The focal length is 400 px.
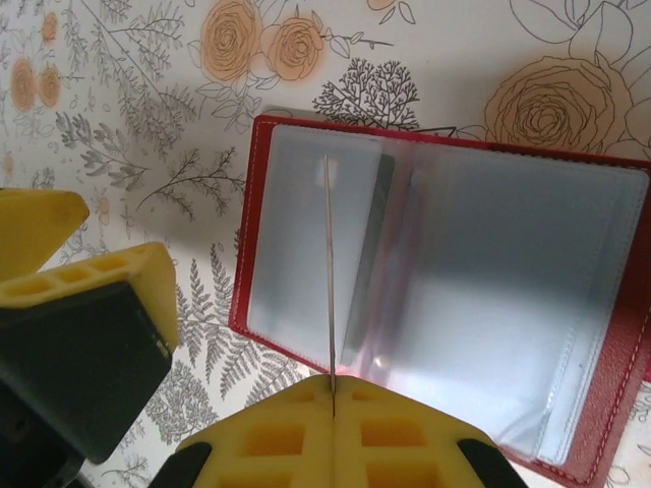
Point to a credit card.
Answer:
[329,254]

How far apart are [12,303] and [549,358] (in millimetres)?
158

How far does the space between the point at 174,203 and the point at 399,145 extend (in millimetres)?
133

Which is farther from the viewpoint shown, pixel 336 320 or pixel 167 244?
pixel 167 244

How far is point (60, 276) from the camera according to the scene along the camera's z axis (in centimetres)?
11.9

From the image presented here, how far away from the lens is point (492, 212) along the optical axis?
13.5 cm

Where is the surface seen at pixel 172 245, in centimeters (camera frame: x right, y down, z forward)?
(-8.8, 0.1, 22.4)

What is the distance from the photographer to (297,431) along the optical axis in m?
0.071

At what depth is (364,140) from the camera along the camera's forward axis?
15.8 cm

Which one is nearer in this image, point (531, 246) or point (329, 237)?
point (531, 246)

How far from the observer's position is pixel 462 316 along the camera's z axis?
0.142m

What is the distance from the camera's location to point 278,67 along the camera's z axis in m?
0.177

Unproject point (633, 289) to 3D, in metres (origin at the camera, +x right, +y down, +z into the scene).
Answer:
(0.090, 0.013, 0.116)

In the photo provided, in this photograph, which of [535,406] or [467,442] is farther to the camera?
[535,406]

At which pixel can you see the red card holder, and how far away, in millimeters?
(509, 254), 133 millimeters

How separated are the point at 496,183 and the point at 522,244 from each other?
0.022m

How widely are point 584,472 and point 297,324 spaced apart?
0.116m

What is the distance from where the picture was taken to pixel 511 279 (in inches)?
5.25

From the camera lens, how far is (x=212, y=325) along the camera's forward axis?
213 millimetres
